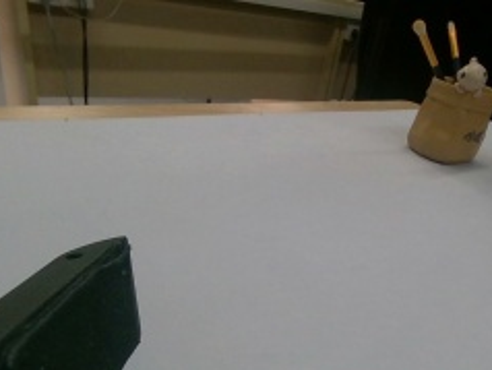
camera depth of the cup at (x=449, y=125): 0.457 m.
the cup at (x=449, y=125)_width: 0.072 m.
